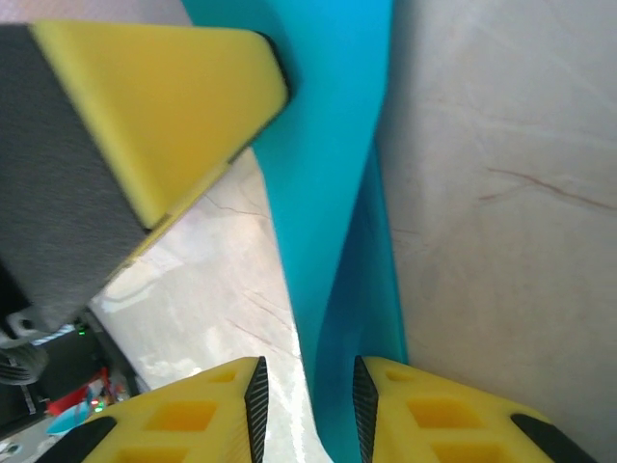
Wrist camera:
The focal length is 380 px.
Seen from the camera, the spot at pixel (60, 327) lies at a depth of 8 cm.
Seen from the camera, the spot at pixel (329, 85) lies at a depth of 7 cm.
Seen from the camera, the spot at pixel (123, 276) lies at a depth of 26 cm.
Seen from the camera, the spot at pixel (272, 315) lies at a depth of 13 cm.
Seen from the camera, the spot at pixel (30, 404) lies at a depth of 36 cm.
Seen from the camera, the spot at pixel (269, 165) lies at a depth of 9 cm.
